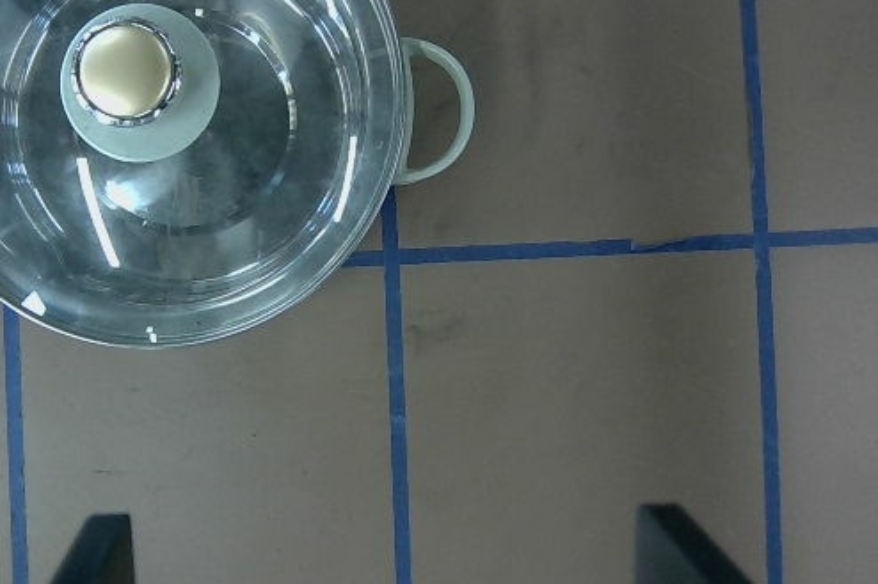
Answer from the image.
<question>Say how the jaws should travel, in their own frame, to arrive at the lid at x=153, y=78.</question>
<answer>7.8 cm to the left; 10.0 cm up; 18.1 cm forward.</answer>
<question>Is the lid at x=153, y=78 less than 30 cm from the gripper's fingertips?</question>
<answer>Yes.</answer>
